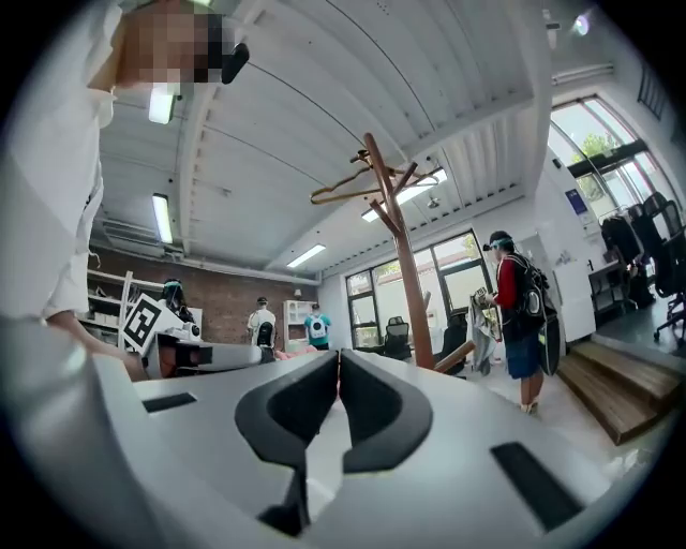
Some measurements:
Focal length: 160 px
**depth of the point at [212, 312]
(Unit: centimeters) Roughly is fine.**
The point at [212, 312] sits about 307 centimeters away.

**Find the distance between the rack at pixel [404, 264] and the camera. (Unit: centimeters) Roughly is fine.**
About 32 centimeters from the camera.

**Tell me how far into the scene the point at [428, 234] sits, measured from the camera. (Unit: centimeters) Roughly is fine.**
It's roughly 317 centimeters from the lens.

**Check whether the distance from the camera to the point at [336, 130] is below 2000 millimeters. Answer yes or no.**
yes

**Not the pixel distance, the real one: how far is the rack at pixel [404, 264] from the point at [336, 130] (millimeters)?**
About 1750 millimeters.

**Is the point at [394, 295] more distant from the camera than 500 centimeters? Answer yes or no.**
no

